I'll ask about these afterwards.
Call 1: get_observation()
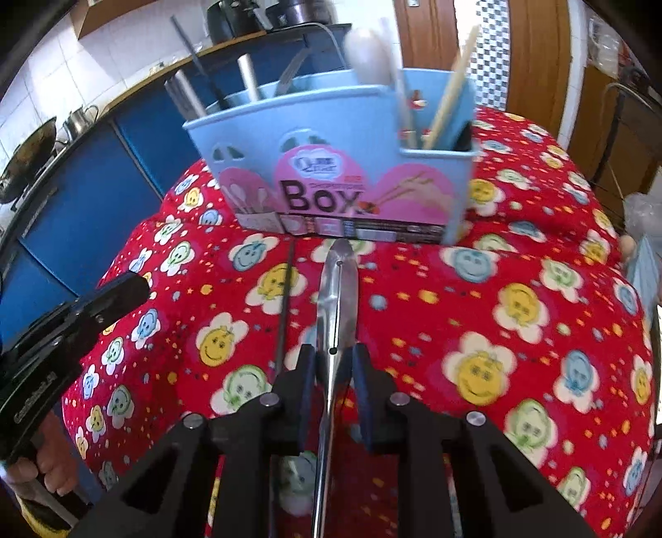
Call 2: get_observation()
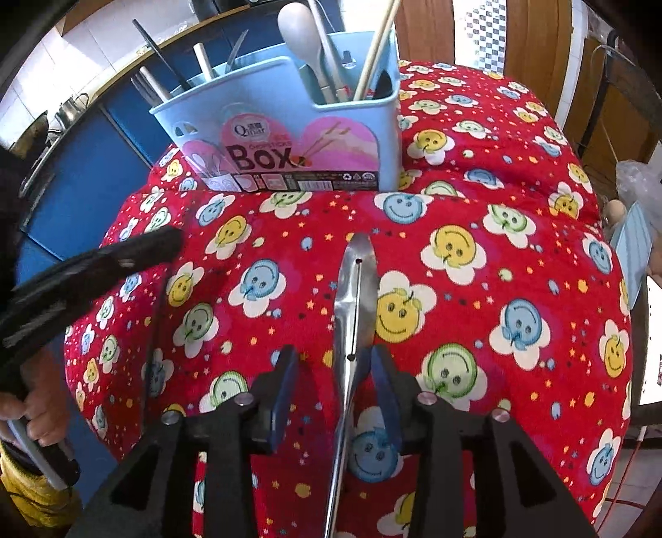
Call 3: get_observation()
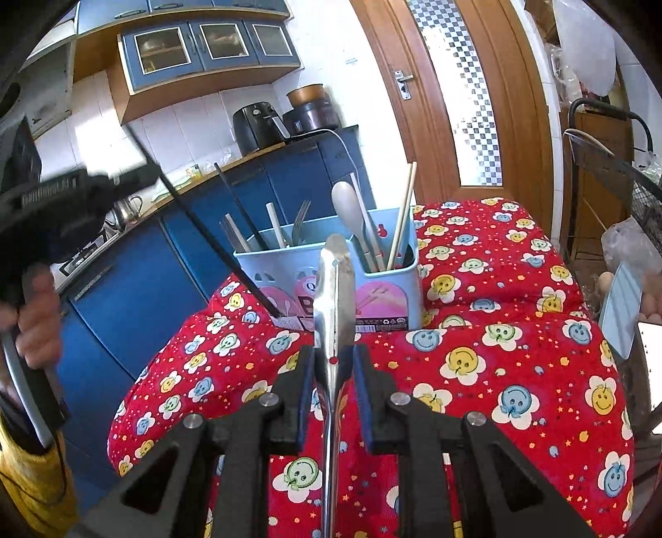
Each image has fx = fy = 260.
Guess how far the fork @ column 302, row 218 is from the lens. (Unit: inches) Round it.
11
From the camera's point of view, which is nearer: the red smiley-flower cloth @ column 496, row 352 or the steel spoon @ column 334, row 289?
steel spoon
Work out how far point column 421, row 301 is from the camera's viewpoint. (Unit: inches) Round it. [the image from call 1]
6
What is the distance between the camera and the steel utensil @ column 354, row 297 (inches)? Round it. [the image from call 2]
5
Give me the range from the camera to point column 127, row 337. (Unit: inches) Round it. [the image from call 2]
7
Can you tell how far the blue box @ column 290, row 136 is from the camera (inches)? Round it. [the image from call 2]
5
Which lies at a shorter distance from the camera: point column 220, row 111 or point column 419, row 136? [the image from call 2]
point column 220, row 111
